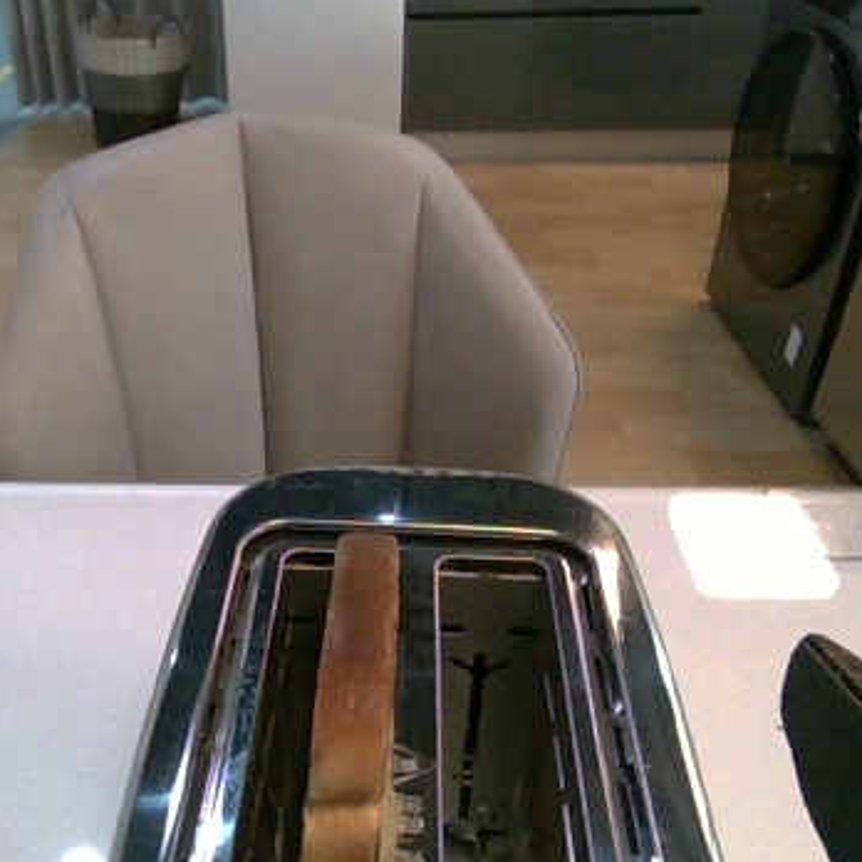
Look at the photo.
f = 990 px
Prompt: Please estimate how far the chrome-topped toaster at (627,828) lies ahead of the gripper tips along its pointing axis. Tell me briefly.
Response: Looks like 9.6 centimeters.

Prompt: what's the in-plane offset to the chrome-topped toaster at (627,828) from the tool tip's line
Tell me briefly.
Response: Move 7.9 centimeters right and 14.7 centimeters down.

